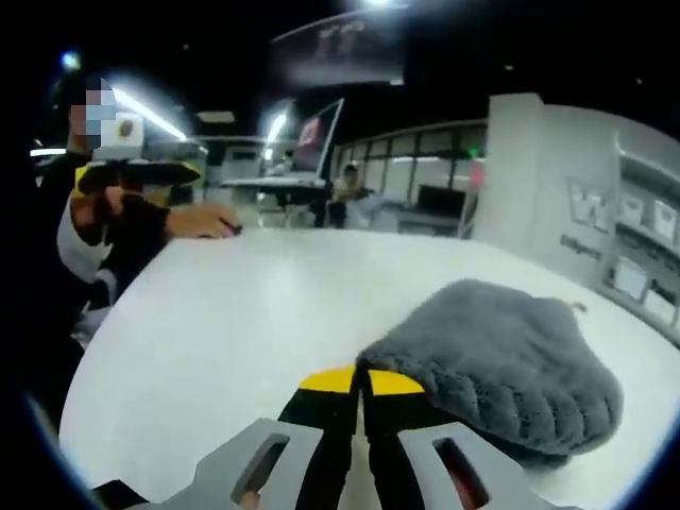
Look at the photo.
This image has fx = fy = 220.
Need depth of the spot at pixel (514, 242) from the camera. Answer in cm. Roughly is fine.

I'd say 200 cm.

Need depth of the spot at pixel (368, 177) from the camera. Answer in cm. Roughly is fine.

Around 521 cm.

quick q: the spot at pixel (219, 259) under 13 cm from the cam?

No.

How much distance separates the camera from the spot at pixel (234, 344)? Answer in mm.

155 mm, roughly.

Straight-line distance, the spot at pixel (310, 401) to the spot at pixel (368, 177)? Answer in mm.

~5589 mm

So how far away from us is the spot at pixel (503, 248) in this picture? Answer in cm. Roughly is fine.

It's roughly 213 cm from the lens.

